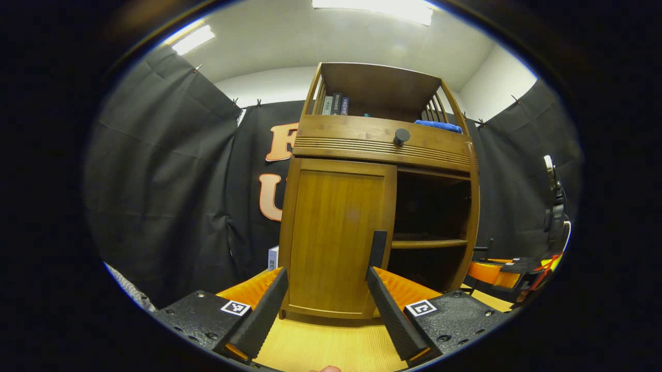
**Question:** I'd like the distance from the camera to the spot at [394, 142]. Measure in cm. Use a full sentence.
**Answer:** In this image, the depth of the spot at [394, 142] is roughly 41 centimeters.

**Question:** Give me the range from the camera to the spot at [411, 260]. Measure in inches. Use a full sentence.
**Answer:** The camera sees the spot at [411, 260] at a depth of 27 inches.

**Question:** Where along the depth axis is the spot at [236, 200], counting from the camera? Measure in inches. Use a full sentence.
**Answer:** Looking through the camera, the spot at [236, 200] is about 38 inches away.

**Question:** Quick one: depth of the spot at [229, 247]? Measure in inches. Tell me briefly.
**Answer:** The spot at [229, 247] sits 34 inches from the camera.

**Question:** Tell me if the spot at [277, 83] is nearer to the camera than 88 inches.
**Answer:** Yes

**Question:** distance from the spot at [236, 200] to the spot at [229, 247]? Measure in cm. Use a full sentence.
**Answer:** The vector from the spot at [236, 200] to the spot at [229, 247] has a length of 36 centimeters.

